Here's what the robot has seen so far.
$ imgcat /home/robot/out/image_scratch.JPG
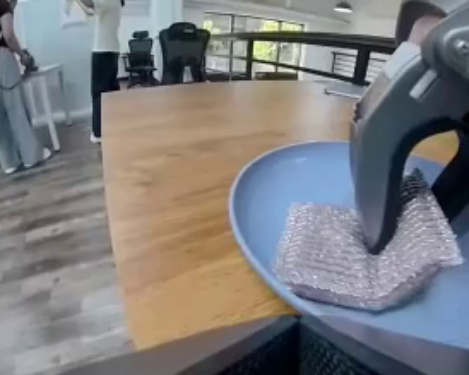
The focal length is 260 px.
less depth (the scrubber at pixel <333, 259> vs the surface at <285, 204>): the scrubber at pixel <333, 259>
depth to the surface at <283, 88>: 0.80 meters
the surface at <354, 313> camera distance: 0.12 meters
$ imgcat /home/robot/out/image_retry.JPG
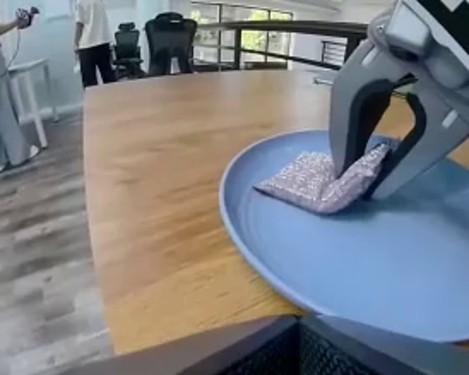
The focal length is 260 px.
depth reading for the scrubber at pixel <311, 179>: 0.21 meters
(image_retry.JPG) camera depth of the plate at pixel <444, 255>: 0.14 meters
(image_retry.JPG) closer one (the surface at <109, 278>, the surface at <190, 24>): the surface at <109, 278>
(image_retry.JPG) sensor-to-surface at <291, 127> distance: 0.39 meters
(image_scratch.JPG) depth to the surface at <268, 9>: 5.96 meters
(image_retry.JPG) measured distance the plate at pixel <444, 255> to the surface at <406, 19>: 0.16 meters
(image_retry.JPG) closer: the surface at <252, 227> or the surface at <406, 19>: the surface at <406, 19>
